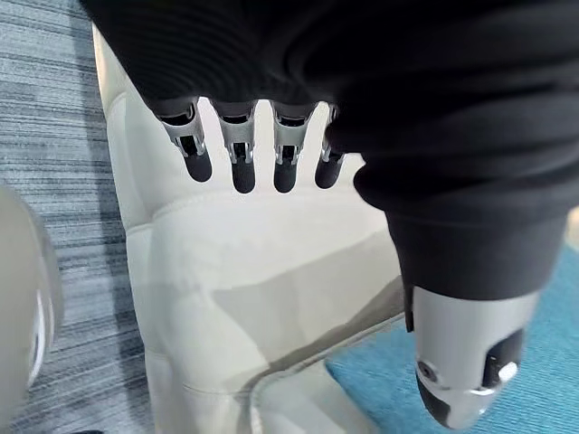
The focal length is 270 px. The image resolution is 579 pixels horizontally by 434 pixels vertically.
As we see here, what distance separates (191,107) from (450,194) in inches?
3.68

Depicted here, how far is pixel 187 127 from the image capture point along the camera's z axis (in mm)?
118

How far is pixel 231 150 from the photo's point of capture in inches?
5.84

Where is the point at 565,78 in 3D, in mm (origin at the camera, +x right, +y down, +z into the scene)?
(43, -24, 43)

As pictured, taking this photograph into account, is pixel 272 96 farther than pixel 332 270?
No

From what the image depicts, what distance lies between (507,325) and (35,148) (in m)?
0.679

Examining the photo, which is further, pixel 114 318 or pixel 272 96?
pixel 114 318

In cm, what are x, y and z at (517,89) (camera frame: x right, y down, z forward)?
(3.6, -2.2, 4.5)

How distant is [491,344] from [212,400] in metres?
0.281

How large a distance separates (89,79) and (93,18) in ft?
2.172

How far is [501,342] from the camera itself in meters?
0.063

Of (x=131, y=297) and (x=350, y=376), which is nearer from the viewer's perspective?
(x=350, y=376)

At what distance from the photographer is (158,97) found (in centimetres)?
8.5

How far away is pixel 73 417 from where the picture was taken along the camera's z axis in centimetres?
46.0

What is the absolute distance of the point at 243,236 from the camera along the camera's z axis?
28.2 centimetres

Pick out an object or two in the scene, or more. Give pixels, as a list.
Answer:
- cushion (542, 362)

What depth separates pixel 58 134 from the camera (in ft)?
1.652

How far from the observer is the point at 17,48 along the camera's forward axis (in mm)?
483
